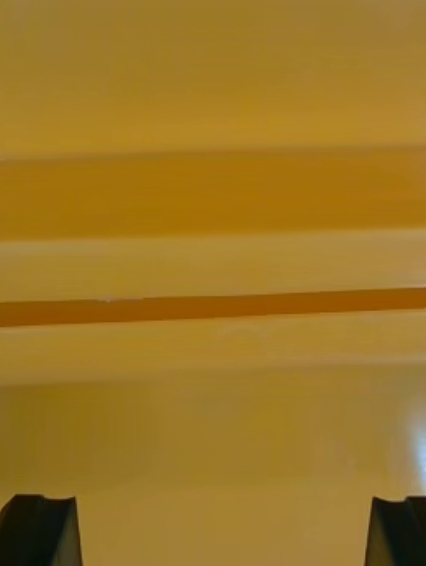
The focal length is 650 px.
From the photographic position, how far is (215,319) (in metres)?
0.151

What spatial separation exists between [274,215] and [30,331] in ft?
0.207

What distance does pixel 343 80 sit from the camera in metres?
0.192

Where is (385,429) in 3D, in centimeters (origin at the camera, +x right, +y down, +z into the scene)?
(6.3, 5.3, 24.2)

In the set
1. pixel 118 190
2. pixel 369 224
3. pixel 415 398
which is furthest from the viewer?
pixel 415 398

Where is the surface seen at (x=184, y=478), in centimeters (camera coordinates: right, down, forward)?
(-1.0, 7.2, 25.0)

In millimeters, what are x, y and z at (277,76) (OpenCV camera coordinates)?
(20, -63, 191)

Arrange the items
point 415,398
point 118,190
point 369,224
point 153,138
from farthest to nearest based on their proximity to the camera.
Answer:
1. point 415,398
2. point 153,138
3. point 118,190
4. point 369,224

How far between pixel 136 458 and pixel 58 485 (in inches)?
1.24

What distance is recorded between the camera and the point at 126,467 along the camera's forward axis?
0.813 feet

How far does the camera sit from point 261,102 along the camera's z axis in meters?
0.194

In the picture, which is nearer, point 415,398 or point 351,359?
point 351,359

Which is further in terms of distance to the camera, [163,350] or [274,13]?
[274,13]

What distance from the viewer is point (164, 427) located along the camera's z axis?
241 mm

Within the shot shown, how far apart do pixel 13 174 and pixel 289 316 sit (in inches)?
3.75

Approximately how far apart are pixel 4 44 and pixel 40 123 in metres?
0.025

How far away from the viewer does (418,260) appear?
147 mm

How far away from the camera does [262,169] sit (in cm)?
18.8

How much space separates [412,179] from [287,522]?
0.484ft

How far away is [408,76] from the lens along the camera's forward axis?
0.191 metres

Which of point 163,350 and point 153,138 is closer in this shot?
point 163,350

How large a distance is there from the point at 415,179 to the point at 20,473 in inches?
6.93

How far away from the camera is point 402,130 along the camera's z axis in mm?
198
